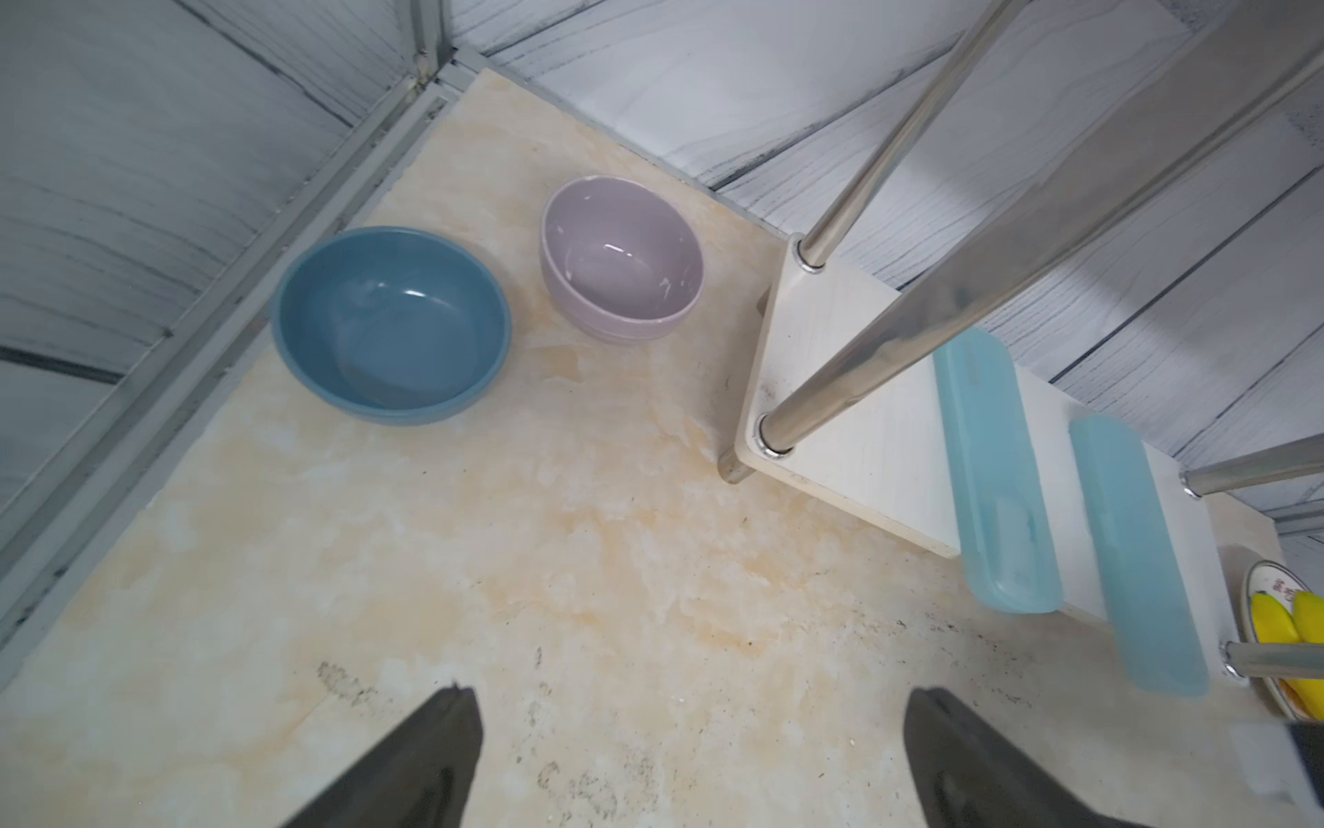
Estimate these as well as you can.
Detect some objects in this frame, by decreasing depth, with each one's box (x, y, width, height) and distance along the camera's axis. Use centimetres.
- light blue tray: [1070, 415, 140, 281], 35.4 cm
- light purple bowl: [541, 175, 162, 169], 35.3 cm
- light blue tray: [934, 328, 129, 285], 31.8 cm
- blue bowl: [271, 227, 241, 198], 29.1 cm

